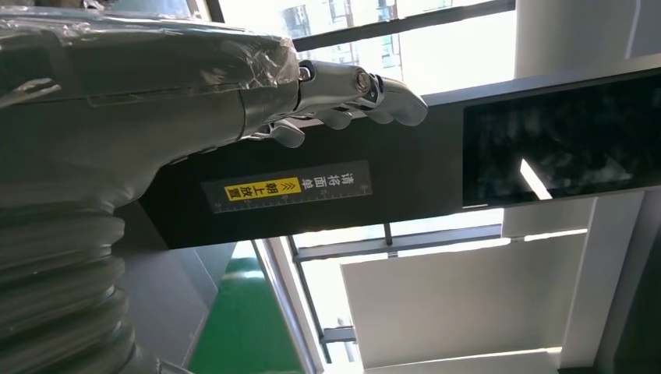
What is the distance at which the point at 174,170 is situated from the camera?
43.2 cm

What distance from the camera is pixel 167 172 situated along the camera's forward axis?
1.426 ft
